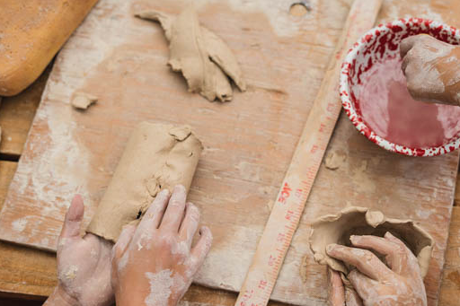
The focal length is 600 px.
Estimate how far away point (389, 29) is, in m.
0.630
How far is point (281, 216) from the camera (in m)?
0.647
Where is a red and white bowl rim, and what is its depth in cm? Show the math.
Pixel: (367, 129)
Edges: (401, 153), (417, 18)
Size in pixels = sqrt((417 - 401)**2 + (153 - 18)**2) = 136 px
Actual size ~ 13.8 cm
Depth = focal length * actual size / size in pixels = 600 * 13.8 / 136 = 60.9 cm
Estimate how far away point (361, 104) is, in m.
0.653
